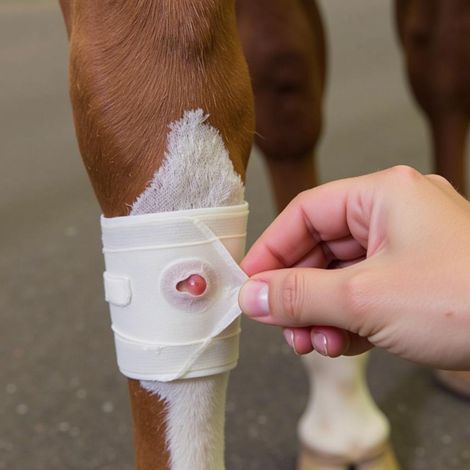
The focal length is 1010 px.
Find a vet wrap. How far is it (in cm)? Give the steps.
Pixel: (156, 298)
Edges: (169, 380), (181, 211)
Apparent size = √((181 − 169)² + (380 − 211)²) = 169 px
Actual size ≈ 9.2 cm
Depth = focal length × actual size ÷ apparent size = 1010 × 9.2 ÷ 169 = 55.0 cm
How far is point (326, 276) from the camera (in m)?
0.52
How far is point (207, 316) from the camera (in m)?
0.55
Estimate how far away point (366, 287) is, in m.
0.50
